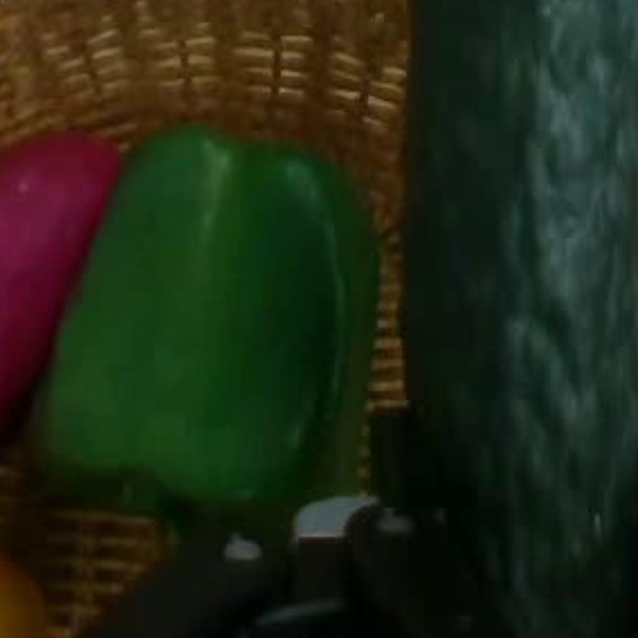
**Question:** teleop here, will the green pepper at pixel column 205, row 383 fit between the pads at 0.1 m open?
**Answer:** Yes.

